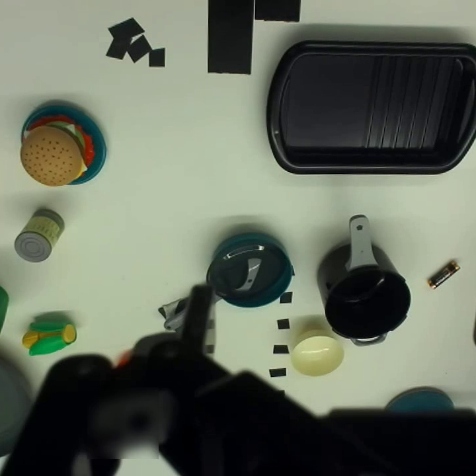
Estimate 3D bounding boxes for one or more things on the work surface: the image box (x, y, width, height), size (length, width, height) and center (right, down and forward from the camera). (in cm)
- tin can: [15, 209, 50, 53]; [4.3, 3.9, 6.3]; [-24.6, -0.6, 62.0] cm

